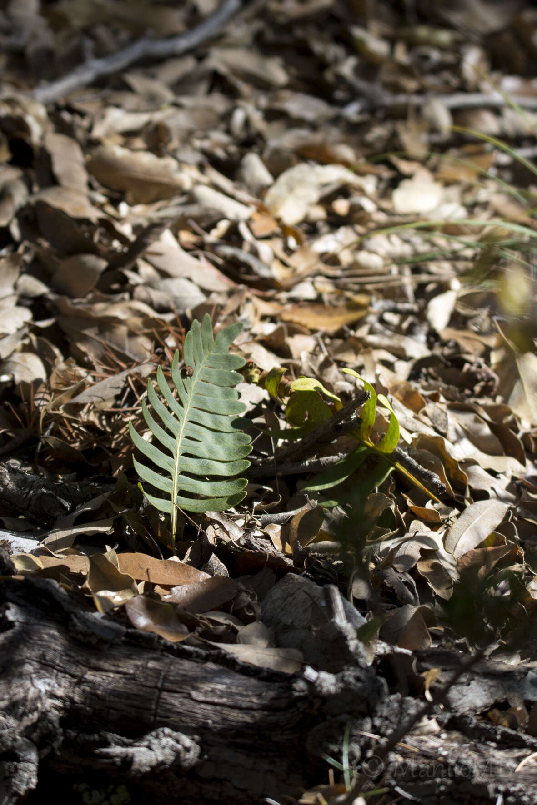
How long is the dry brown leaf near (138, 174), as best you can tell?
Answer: It's about 8.4 centimetres long.
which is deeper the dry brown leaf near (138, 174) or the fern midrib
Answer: The dry brown leaf, I'd say.
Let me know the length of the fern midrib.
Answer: close to 10.8 centimetres
